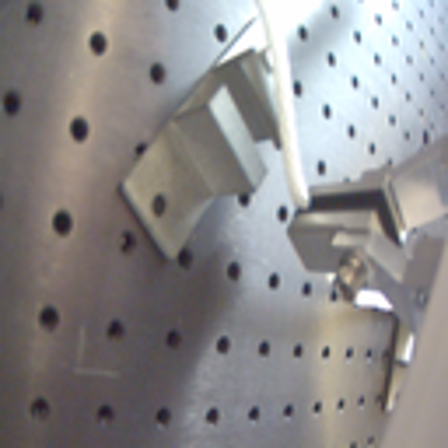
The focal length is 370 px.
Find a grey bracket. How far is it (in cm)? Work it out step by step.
Position in the image: (208, 152)
Endpoints: (173, 122), (255, 188)
Size in pixels = sqrt((255 - 173)^2 + (188 - 122)^2) = 105 px
Physical size: about 3.6 cm
Depth = focal length * physical size / size in pixels = 370 * 3.6 / 105 = 12.7 cm
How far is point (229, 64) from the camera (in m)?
0.132
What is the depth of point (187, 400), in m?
0.146
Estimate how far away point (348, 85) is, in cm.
20.7
